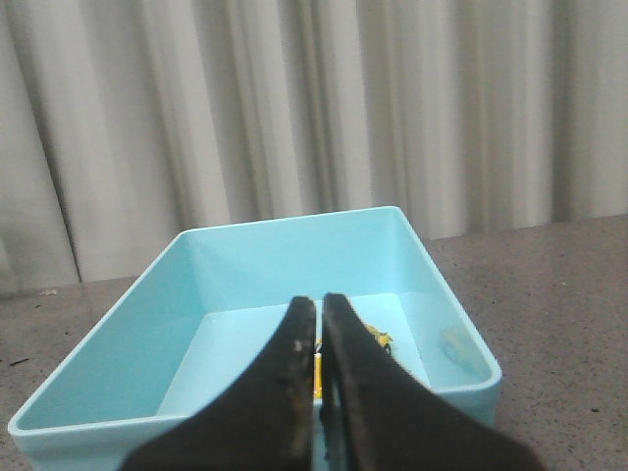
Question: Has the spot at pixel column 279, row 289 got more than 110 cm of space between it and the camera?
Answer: No.

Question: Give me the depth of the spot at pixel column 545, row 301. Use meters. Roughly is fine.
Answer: 0.48 m.

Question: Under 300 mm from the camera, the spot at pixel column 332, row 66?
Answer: No.

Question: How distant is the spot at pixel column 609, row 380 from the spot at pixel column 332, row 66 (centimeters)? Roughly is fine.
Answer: 48 cm.

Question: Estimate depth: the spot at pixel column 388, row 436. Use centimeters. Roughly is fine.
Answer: 6 cm.

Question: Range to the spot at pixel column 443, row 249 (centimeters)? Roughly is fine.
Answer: 64 cm.

